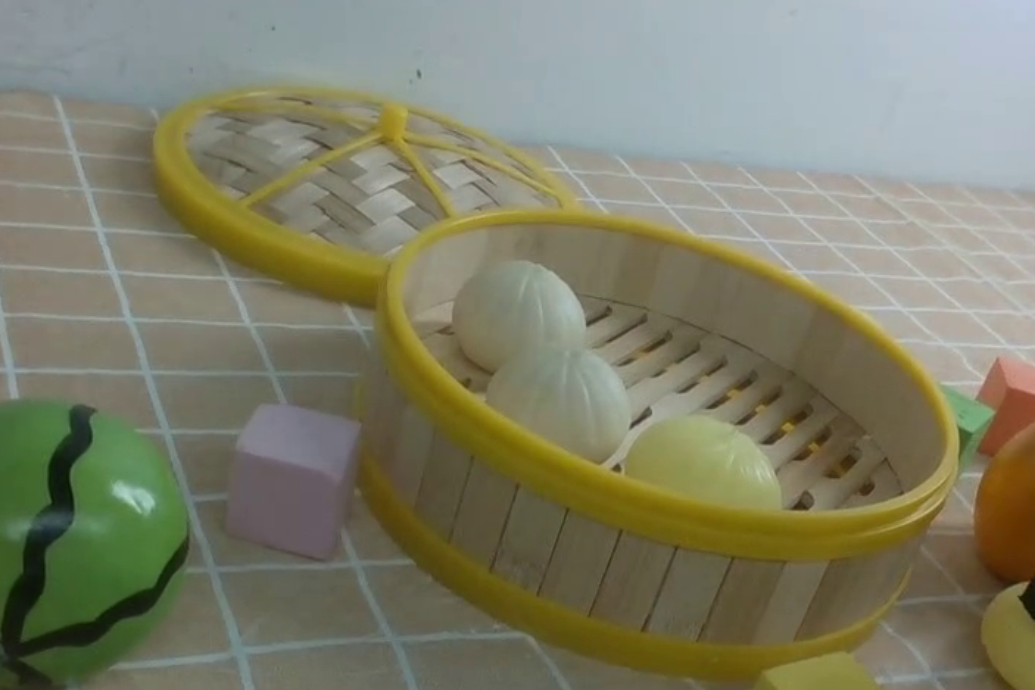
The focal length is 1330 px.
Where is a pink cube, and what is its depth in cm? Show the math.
Position in the image: (293, 456)
Edge pixels: (275, 547), (308, 410)
Size in the image = √((308 − 275)² + (547 − 410)²) = 141 px
True size ≈ 4.7 cm
Depth = focal length × true size / size in the image = 1330 × 4.7 / 141 = 44.3 cm
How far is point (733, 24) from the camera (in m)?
0.835
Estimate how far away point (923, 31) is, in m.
0.896
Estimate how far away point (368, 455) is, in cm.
46.8
